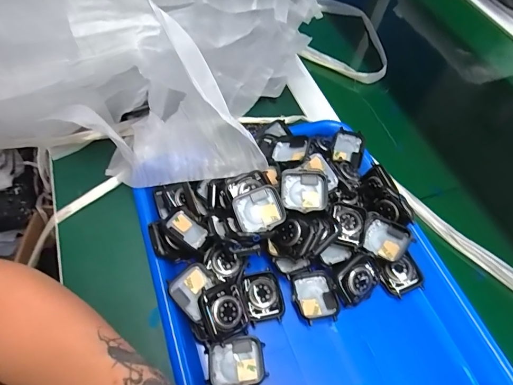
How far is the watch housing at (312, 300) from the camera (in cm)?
31.9
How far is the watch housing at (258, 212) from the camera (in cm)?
31.7
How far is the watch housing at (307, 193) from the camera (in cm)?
32.8
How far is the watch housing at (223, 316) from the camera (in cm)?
29.1
